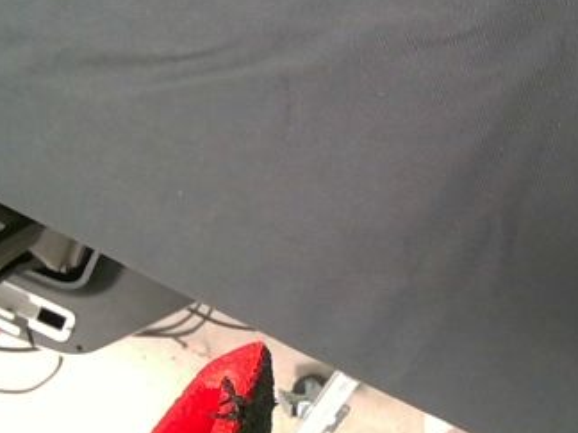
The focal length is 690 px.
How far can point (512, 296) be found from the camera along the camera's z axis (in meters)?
0.245

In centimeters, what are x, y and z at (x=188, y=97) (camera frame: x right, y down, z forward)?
(-3.2, -3.9, 23.3)

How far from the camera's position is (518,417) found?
0.884ft

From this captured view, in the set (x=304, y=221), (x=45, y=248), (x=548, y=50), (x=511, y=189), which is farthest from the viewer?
(x=45, y=248)

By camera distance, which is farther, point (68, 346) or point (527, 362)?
point (68, 346)

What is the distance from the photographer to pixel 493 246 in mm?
237

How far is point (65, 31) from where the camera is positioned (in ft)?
0.753

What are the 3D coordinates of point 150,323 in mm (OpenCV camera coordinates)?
(-193, 152, 1023)

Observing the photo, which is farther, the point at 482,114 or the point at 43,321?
the point at 43,321

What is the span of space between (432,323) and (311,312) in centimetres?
4.6

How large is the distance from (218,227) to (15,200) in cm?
7.4

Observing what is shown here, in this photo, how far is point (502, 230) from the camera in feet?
0.766

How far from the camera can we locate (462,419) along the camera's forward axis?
0.900 ft

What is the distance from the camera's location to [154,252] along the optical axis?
0.863 feet

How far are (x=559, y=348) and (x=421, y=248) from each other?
6.8 centimetres

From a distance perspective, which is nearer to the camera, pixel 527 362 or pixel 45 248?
pixel 527 362

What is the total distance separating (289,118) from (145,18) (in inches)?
2.14

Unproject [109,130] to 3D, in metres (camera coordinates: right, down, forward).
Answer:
(-0.059, -0.029, 0.243)

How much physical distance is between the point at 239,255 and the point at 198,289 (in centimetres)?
2.3

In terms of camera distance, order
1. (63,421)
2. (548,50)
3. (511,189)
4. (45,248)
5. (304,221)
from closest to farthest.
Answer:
(548,50) → (511,189) → (304,221) → (45,248) → (63,421)

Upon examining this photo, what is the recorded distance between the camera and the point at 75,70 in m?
0.235

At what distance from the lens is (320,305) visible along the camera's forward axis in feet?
0.857

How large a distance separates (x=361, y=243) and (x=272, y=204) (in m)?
0.034
